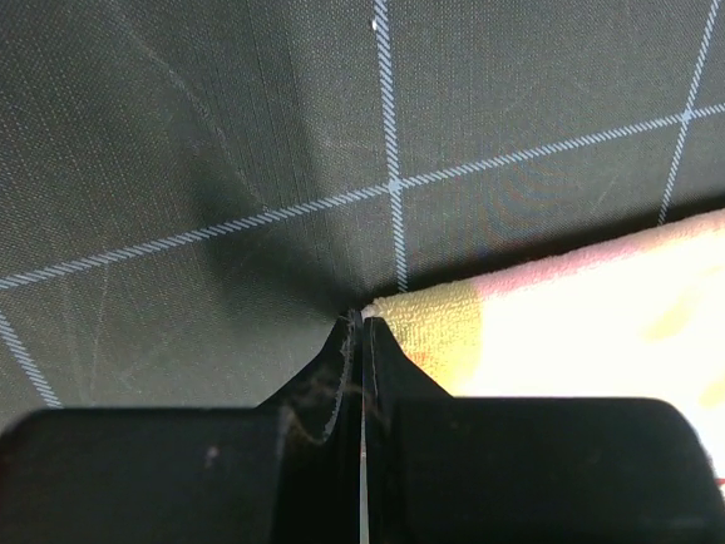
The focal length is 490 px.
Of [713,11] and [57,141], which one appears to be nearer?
[57,141]

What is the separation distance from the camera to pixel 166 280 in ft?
0.424

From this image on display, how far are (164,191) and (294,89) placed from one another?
0.128 ft

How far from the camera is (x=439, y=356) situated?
0.524 feet

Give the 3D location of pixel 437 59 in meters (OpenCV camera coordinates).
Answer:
(0.019, -0.053, 0.122)

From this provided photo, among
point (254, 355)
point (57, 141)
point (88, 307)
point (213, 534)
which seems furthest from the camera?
point (254, 355)

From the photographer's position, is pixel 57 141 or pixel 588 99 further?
pixel 588 99

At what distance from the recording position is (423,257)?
0.152 metres

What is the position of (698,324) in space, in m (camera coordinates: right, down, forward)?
(0.145, 0.022, 0.207)

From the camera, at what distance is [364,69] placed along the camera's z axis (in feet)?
0.387

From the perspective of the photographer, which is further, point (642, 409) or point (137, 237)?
point (137, 237)

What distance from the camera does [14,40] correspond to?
0.094m

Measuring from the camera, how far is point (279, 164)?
0.123 metres

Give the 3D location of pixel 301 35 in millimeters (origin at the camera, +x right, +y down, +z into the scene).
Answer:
(-14, -53, 110)

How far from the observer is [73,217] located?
11.4 centimetres

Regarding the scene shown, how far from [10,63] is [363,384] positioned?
3.66 inches

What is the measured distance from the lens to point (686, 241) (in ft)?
0.575

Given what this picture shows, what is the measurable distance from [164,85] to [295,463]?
3.69 inches

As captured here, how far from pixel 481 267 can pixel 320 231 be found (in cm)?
5.8

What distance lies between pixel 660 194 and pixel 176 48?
0.535 ft

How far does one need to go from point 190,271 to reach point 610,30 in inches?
5.22

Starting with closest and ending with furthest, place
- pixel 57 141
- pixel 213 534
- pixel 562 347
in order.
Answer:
pixel 213 534 → pixel 57 141 → pixel 562 347

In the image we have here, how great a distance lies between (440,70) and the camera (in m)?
0.124
